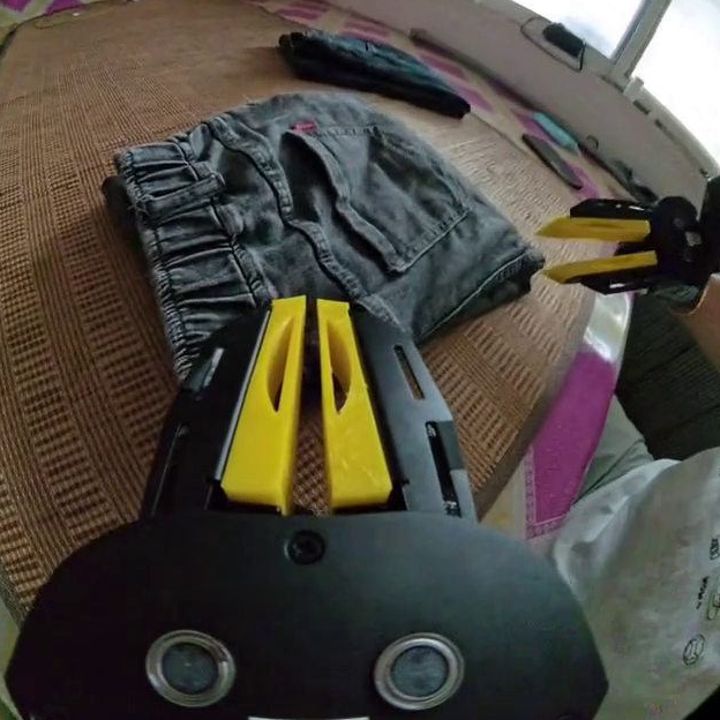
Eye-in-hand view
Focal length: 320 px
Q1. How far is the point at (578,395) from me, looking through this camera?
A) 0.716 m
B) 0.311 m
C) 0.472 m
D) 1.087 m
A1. B) 0.311 m

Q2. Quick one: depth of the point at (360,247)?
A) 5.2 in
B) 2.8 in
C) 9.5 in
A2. C) 9.5 in

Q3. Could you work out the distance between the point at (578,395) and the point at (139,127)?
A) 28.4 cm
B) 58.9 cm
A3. B) 58.9 cm

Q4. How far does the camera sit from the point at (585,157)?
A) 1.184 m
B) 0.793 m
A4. B) 0.793 m

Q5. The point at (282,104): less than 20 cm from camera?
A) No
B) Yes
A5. A) No

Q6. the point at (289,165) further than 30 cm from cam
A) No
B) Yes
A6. A) No

